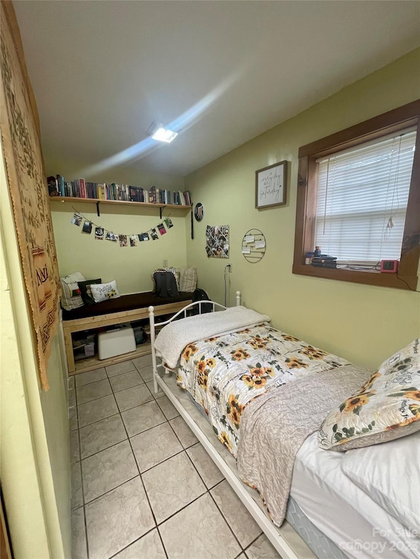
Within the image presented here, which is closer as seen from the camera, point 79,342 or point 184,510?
point 184,510

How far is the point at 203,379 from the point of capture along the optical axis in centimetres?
150

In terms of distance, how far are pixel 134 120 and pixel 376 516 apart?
2.63 metres

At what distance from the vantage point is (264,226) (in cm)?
220

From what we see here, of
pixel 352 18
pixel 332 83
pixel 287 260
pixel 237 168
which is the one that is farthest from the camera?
pixel 237 168

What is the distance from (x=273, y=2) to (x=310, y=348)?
200 centimetres

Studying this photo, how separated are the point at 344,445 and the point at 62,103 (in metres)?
2.62

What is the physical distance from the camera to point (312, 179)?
1794 mm

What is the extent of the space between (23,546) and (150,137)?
8.60ft

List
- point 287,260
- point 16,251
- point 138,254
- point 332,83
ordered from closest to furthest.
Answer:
point 16,251, point 332,83, point 287,260, point 138,254

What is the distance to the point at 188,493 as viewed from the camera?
129 cm

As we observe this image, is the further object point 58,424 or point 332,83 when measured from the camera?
point 332,83

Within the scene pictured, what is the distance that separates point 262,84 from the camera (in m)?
1.45

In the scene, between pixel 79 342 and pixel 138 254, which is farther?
pixel 138 254

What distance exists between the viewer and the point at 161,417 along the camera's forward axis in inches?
72.9

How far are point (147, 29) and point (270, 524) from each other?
2.45 metres

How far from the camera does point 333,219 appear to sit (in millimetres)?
1744

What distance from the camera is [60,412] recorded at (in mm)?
1232

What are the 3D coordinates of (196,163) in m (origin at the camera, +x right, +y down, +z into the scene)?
(-0.17, -1.50, 2.81)

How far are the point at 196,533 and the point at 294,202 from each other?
7.45 feet

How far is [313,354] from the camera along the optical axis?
1.62 m

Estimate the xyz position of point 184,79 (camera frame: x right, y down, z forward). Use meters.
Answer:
(-0.17, -1.28, 1.39)

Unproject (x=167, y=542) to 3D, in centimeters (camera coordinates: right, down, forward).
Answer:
(-21, 130, 108)
